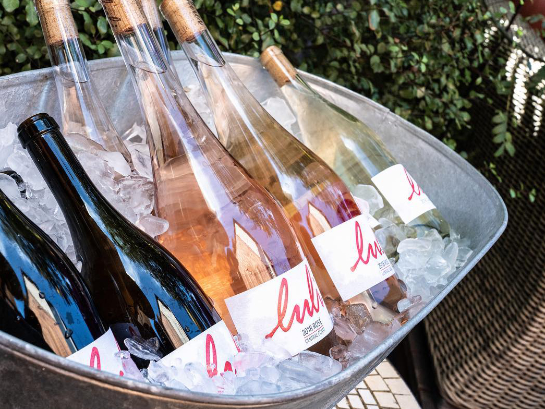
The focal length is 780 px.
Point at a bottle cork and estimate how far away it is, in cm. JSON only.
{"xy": [278, 65], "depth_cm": 78.7}
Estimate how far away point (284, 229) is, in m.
0.640
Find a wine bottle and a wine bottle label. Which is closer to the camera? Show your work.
Wine bottle: at (117, 251), depth ~ 60.9 cm
Wine bottle label: at (282, 311), depth ~ 54.9 cm
Comparison: 54.9 < 60.9
Answer: wine bottle label
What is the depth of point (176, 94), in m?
0.670
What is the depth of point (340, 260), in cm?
60.5
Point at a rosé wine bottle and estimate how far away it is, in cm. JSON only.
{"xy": [353, 151], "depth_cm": 81.5}
